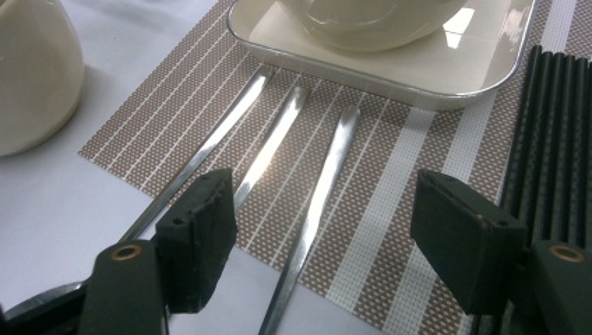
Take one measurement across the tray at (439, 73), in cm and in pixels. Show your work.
Real size ≈ 12.9 cm
Edge pixels: (253, 55), (521, 55)
Size in pixels = 521 − 253 = 268 px
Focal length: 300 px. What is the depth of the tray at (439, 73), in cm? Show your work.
Depth = focal length × real size / size in pixels = 300 × 12.9 / 268 = 14.4 cm
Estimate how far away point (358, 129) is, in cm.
14.8
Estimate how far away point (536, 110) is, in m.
0.14
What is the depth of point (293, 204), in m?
0.14
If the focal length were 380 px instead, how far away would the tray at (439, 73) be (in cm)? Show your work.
Depth = focal length × real size / size in pixels = 380 × 12.9 / 268 = 18.3 cm
